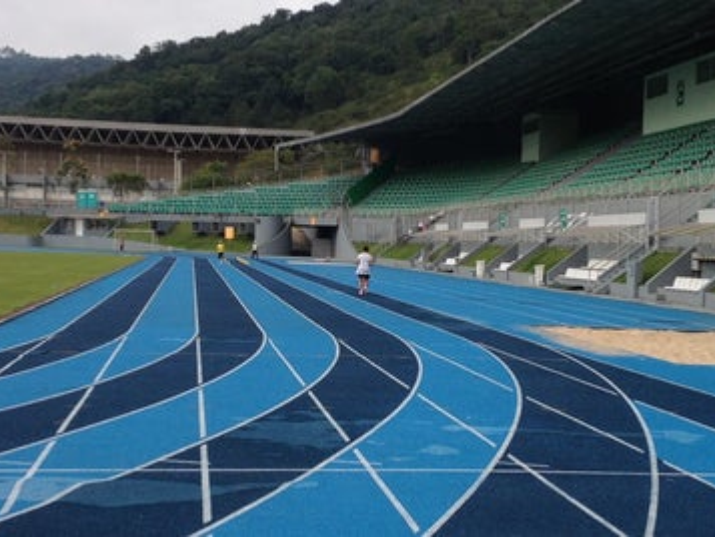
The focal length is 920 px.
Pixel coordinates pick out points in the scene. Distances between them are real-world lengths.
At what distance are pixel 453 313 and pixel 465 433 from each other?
1244cm

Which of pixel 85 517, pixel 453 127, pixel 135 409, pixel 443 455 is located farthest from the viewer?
pixel 453 127

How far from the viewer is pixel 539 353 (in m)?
13.3

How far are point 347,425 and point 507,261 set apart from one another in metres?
30.0

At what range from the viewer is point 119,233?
72.0 m

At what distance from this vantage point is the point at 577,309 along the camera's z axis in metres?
22.3

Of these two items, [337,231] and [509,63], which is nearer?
[509,63]

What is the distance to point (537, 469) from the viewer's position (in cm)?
657

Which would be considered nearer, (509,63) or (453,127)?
(509,63)

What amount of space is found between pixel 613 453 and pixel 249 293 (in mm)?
18388

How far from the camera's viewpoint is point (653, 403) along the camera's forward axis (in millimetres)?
9386

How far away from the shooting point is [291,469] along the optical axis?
21.0 feet

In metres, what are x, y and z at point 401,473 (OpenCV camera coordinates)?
(0.31, 1.42, 6.37)

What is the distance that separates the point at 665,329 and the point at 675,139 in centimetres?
2213

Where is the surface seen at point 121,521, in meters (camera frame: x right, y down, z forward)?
(-1.32, 1.42, 5.16)

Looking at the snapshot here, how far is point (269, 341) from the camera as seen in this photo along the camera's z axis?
13.8m

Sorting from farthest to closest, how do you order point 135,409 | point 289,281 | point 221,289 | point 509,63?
point 509,63
point 289,281
point 221,289
point 135,409

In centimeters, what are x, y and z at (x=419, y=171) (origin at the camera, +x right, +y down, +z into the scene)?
(455, -711, 6728)

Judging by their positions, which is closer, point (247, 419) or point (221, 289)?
point (247, 419)

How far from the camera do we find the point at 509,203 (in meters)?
41.8

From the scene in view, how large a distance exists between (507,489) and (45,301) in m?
15.2

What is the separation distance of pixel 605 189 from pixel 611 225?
5.08 m

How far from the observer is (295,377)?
10.5 meters
